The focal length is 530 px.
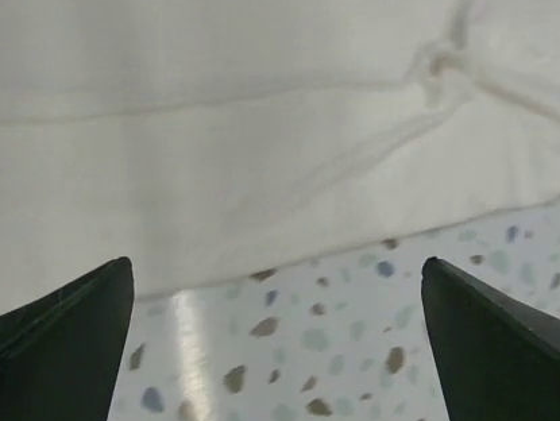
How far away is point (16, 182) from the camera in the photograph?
1.073 feet

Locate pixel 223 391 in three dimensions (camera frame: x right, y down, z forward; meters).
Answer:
(-0.039, 0.125, 0.366)

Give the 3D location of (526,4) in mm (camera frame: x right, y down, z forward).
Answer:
(219, -183, 467)

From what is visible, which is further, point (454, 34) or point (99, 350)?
point (454, 34)

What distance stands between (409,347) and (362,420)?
0.218 feet

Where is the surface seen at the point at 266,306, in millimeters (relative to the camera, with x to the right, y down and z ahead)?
(-10, 69, 379)

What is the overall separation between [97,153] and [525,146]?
0.353 meters

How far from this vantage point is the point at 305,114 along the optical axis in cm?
39.3

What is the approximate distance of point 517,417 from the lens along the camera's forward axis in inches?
3.57

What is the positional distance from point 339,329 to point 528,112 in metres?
0.256

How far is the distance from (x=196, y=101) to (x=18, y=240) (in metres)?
0.145

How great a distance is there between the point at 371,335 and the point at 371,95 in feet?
0.606

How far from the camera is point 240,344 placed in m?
0.371

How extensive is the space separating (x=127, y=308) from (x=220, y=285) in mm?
225

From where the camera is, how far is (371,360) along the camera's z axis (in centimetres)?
40.5

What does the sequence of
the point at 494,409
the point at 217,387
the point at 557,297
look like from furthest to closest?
the point at 557,297 → the point at 217,387 → the point at 494,409

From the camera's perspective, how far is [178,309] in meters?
0.358

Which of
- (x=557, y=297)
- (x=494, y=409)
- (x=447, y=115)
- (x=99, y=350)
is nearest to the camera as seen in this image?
(x=494, y=409)

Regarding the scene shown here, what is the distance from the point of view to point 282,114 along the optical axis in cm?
38.7

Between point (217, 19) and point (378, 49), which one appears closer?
point (217, 19)

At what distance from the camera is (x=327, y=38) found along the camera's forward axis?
1.315ft

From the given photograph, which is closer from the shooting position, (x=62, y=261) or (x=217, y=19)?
(x=62, y=261)

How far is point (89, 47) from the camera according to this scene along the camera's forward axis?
34.4 cm
